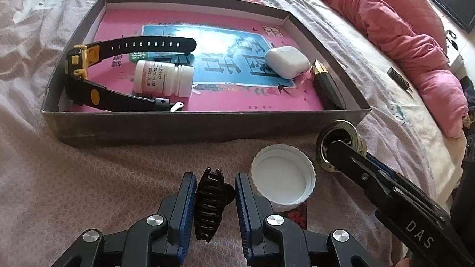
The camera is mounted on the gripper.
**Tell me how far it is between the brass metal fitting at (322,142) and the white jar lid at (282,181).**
Close to 5.0 cm.

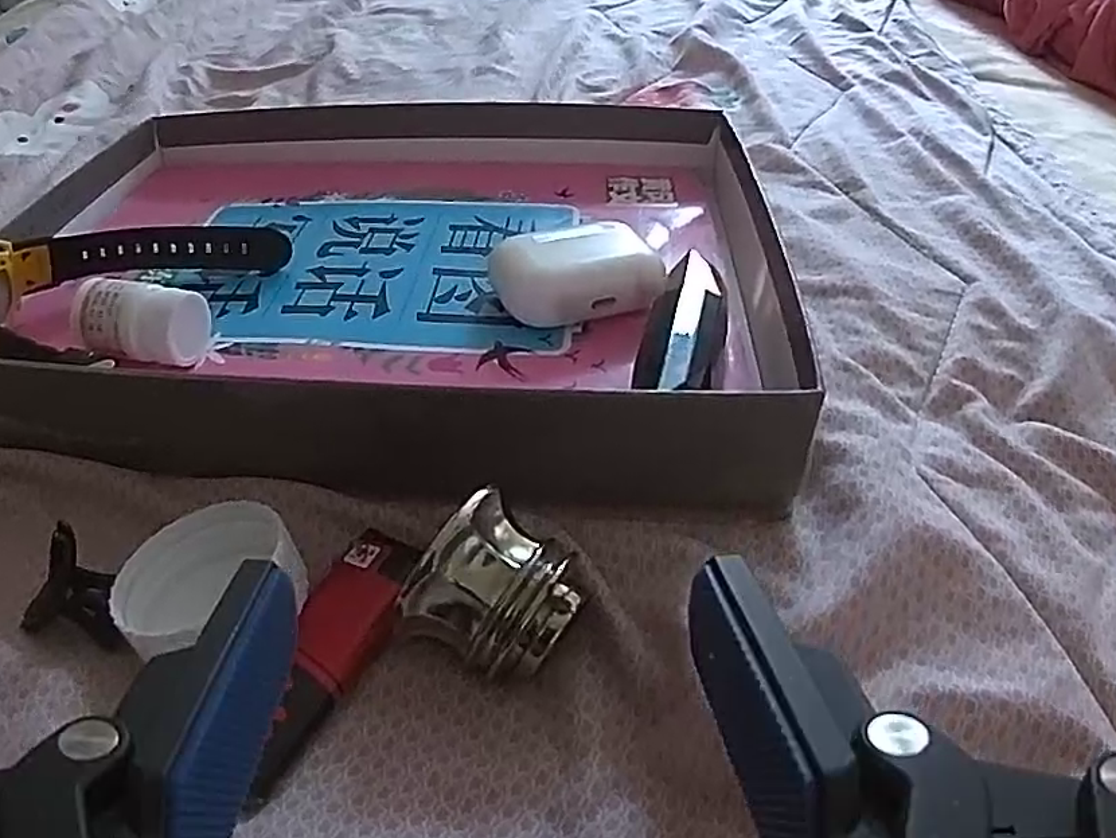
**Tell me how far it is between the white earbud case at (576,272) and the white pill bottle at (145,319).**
Close to 14.2 cm.

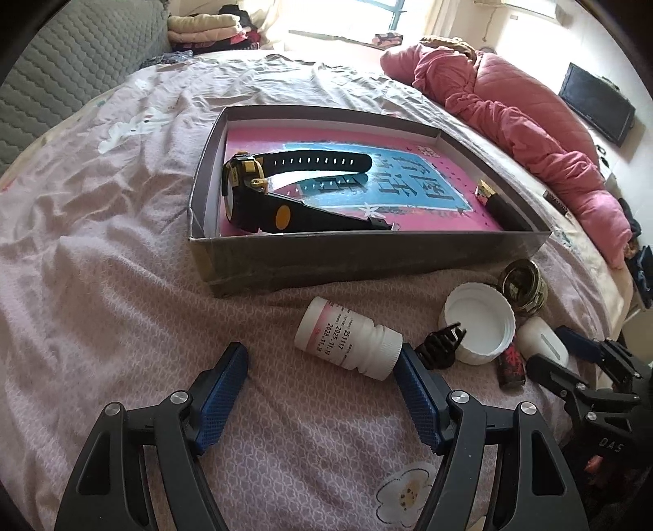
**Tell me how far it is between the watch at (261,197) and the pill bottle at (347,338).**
Close to 7.6 cm.

